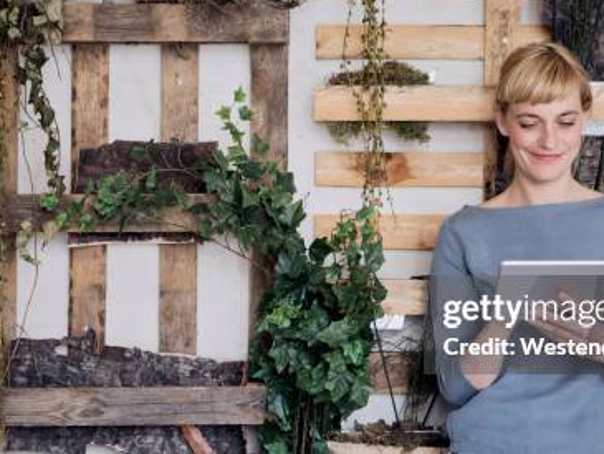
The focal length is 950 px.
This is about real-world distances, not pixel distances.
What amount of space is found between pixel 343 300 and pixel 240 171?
20.4 inches

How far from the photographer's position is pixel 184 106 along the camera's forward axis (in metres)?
3.16

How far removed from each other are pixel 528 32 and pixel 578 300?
1.03 m

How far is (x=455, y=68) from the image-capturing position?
3120mm

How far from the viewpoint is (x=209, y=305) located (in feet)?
10.4

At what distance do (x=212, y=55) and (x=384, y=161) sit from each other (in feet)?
2.19

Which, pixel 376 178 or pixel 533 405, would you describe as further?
pixel 376 178

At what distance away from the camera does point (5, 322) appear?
126 inches

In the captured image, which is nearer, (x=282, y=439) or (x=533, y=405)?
(x=533, y=405)

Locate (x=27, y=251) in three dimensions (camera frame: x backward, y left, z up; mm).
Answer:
(-3159, 900, -78)

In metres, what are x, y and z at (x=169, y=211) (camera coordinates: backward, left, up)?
(-3.10, 0.43, 0.05)

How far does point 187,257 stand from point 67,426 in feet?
2.21

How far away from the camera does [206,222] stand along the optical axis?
3.03 meters

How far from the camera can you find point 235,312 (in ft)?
10.4

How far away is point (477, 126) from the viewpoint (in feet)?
10.2

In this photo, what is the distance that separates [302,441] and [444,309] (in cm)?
65

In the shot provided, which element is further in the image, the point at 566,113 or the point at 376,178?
the point at 376,178

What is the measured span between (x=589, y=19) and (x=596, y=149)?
42 cm

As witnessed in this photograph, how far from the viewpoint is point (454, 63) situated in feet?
10.2

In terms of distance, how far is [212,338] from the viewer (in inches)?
125

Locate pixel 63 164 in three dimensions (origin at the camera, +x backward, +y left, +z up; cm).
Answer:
(-319, 79, 21)
